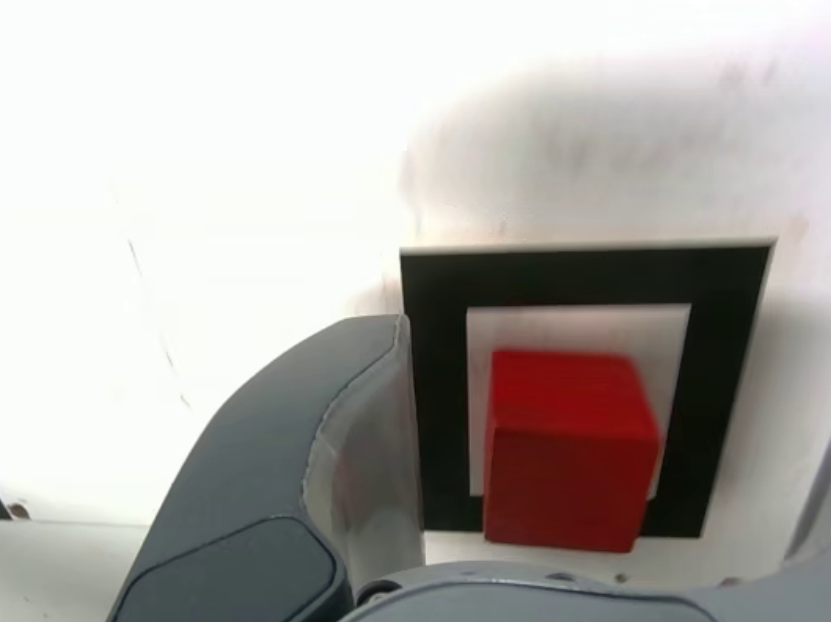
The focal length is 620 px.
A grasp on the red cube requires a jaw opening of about 41 mm.
